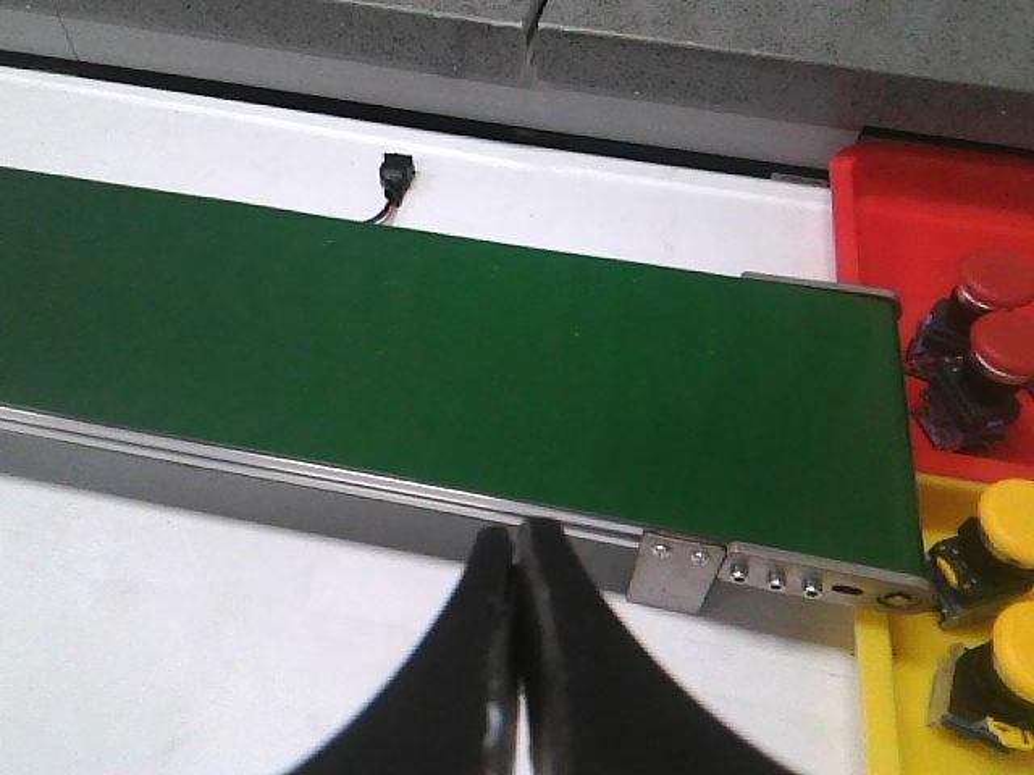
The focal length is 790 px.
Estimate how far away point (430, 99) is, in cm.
57.2
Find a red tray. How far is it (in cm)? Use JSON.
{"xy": [913, 205], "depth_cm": 52.7}
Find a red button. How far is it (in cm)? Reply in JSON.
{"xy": [996, 278], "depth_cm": 38.7}
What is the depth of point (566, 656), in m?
0.079
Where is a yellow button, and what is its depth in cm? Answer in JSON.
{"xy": [1007, 501], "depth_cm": 31.5}
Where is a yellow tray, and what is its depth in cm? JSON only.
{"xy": [899, 646], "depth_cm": 35.4}
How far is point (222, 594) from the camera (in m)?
0.374
